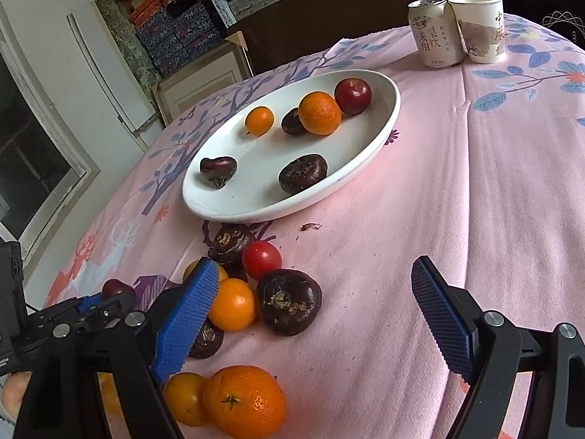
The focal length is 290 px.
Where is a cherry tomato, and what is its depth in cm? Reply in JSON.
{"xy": [261, 256], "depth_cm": 19.1}
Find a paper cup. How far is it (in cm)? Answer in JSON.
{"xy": [478, 11], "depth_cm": 24.8}
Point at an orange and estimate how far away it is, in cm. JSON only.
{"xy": [243, 400], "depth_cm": 10.6}
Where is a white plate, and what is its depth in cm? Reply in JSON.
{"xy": [253, 195], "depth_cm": 27.8}
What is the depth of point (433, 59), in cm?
33.0
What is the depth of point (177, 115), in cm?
140.6
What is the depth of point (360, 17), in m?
0.991
